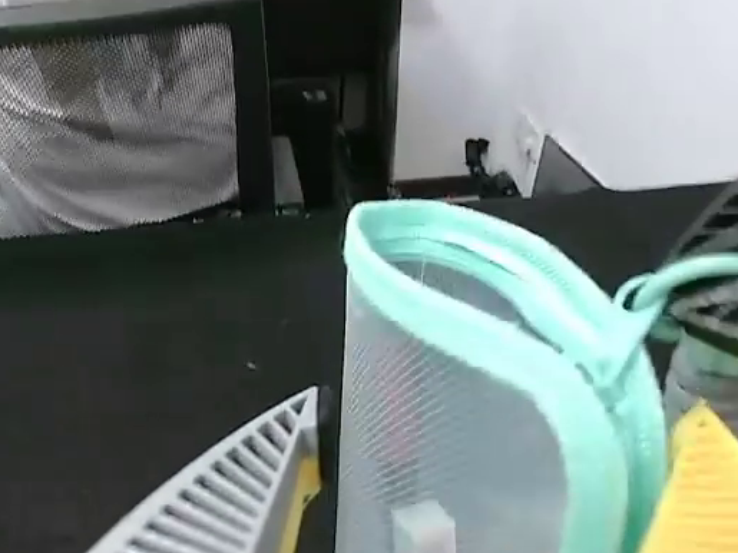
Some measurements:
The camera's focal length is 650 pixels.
Q: Need to know how much deeper the surface at <437, 171> is than the surface at <155, 549>. Roughly is fine. Say it as you would aloud.
A: two thousand twenty-nine millimetres
Q: Need to know how much deeper the surface at <422, 109> is than the surface at <565, 83>. Roughly is fine. Say it as you would aloud.
A: four hundred fifty-six millimetres
Q: Need to know how much deeper the surface at <96, 7> is than the surface at <240, 529>. Roughly is fine. Say it as you would aloud.
A: four hundred thirty millimetres
Q: The surface at <79, 429> is how far from the camera? Roughly is fine. Say it as you would aloud.
A: three hundred sixty-nine millimetres
